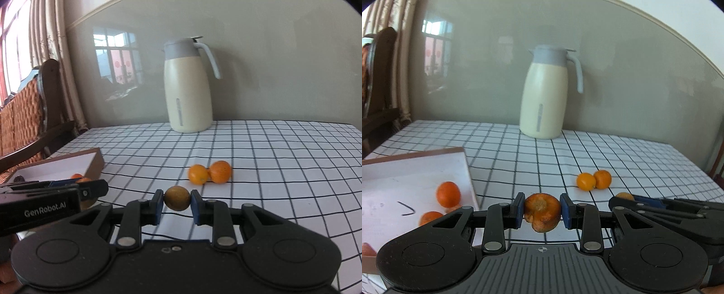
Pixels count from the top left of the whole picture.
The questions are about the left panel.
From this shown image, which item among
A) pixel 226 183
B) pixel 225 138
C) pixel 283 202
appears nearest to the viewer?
pixel 283 202

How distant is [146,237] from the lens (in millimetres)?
200

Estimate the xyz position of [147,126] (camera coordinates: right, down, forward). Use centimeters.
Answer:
(-10.9, -9.6, 59.9)

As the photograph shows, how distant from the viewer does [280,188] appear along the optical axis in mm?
235

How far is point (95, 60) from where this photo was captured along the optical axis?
599 millimetres

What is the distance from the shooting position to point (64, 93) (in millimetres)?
656

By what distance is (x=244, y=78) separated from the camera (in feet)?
1.606

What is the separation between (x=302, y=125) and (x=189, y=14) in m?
0.530

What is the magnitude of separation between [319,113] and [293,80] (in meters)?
0.159

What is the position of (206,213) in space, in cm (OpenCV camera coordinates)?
(1.7, 3.5, 9.4)

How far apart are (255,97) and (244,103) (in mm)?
48

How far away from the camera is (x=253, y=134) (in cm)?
42.7

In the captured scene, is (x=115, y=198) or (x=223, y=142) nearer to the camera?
(x=115, y=198)

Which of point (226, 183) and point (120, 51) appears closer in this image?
point (226, 183)

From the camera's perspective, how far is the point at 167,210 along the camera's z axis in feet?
0.790

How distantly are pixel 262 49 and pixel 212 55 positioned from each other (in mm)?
206

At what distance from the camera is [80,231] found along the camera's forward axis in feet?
0.185

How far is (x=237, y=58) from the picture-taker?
0.466m

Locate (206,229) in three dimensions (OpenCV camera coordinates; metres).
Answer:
(0.037, 0.098, 0.200)

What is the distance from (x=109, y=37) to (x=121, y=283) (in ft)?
2.518

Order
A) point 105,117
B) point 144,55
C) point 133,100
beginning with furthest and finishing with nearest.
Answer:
point 105,117 > point 133,100 > point 144,55

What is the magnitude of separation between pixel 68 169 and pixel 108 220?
393 millimetres

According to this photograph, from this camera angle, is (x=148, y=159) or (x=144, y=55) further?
(x=144, y=55)
